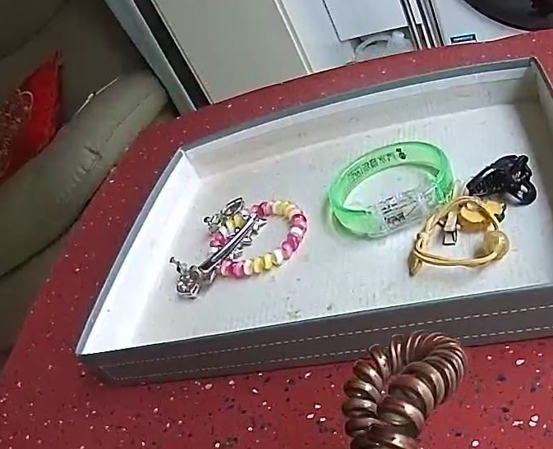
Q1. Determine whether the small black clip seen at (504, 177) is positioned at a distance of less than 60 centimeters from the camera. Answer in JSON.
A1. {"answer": true}

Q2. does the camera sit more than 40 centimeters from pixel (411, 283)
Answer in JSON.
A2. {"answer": false}

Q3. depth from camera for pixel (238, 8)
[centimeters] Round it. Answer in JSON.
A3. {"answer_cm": 101}

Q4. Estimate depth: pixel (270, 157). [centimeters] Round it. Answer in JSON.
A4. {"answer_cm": 41}

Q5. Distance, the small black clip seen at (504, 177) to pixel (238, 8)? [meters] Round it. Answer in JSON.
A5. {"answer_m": 0.90}

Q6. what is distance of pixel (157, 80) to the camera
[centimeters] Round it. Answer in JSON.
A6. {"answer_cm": 121}

